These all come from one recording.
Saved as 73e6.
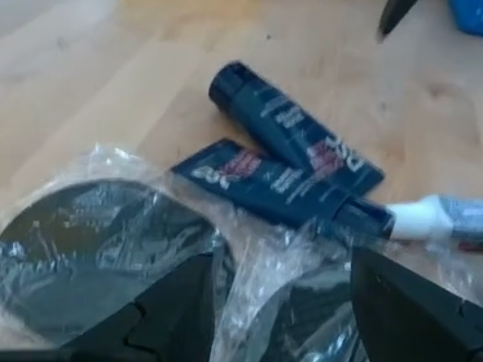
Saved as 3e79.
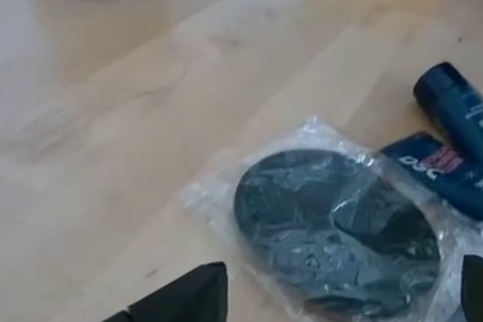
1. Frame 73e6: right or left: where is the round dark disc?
left
